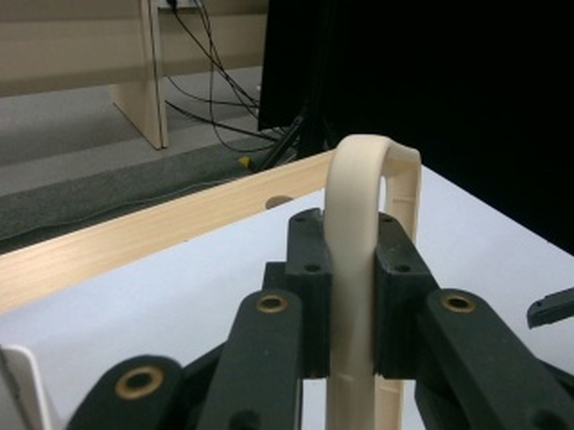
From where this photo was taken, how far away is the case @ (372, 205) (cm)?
Approximately 8.7 cm.
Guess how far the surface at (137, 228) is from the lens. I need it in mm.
Approximately 473 mm.
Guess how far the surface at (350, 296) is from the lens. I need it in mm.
Approximately 86 mm.
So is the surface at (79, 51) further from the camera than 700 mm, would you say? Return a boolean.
True
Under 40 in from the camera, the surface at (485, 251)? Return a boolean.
True
